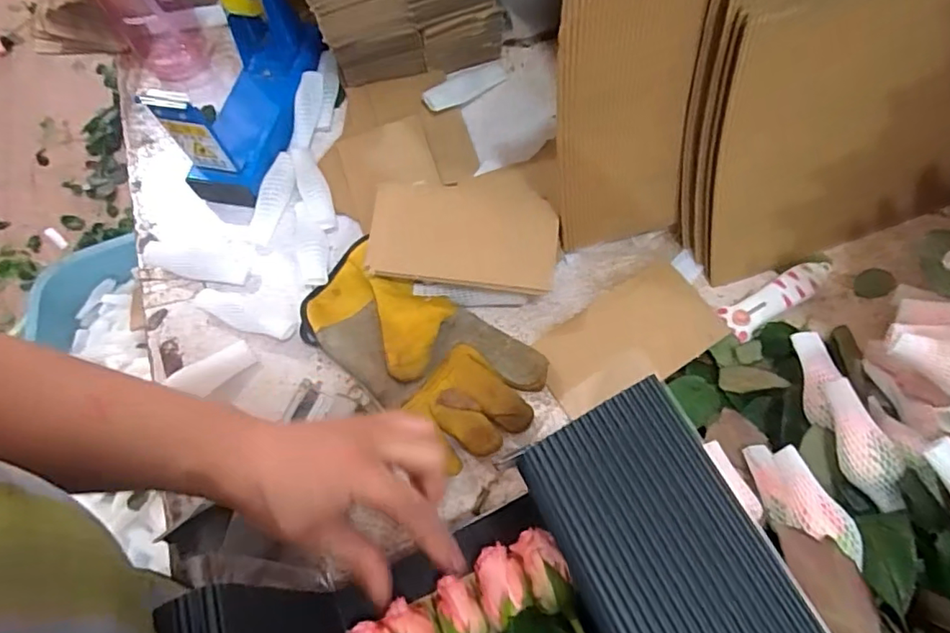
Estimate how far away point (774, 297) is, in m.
0.426
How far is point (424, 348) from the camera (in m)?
0.408
